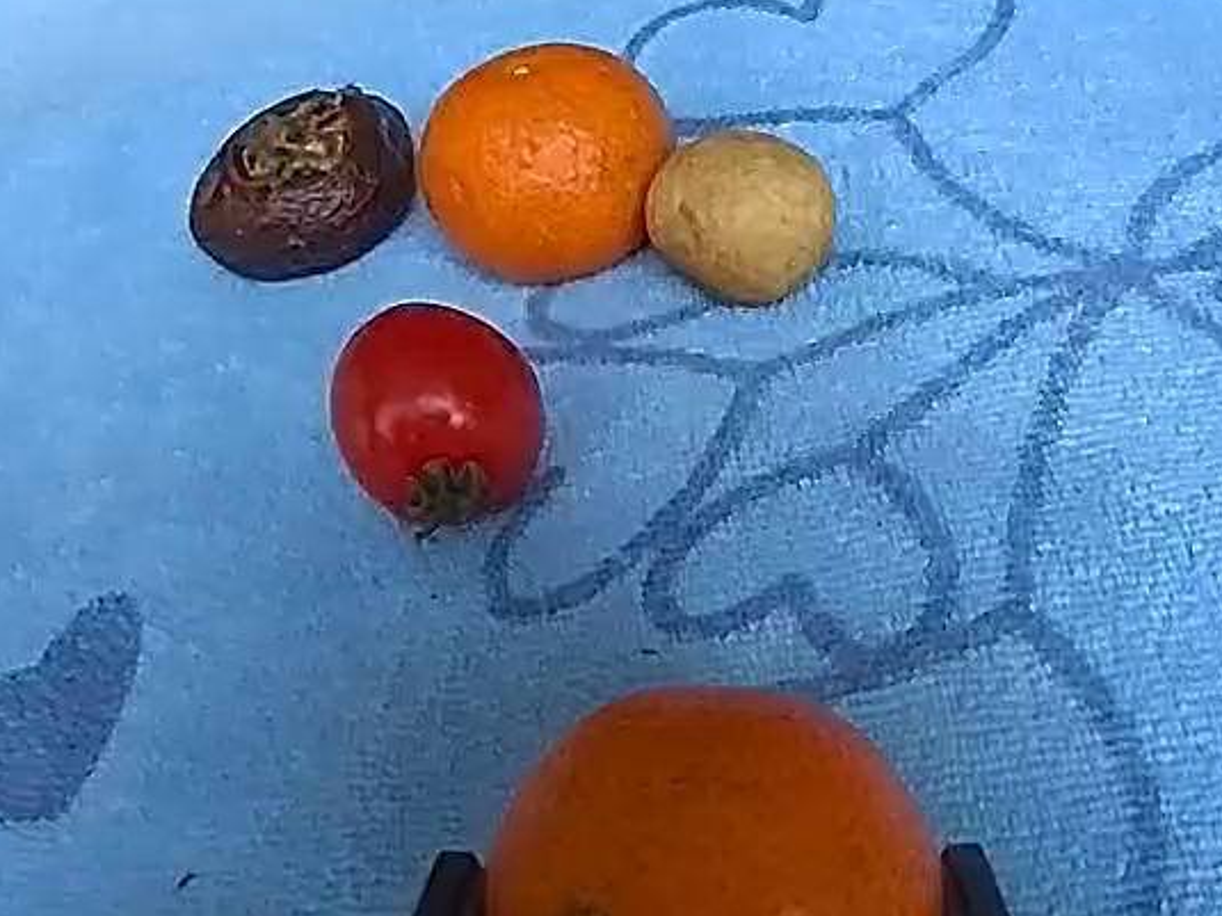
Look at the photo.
**Tracing a straight line with your finger from the tan fruit seen at (741, 213) toward the dark wrinkled fruit seen at (309, 181), do you move left or right?**
left

**If depth keying removed only the more distant of the tan fruit seen at (741, 213) and the orange seen at (716, 873), would the orange seen at (716, 873) disappear from the picture?**
no

**After rotating the photo 90 degrees counterclockwise, is the dark wrinkled fruit seen at (309, 181) lower or higher than the orange seen at (716, 873)?**
lower

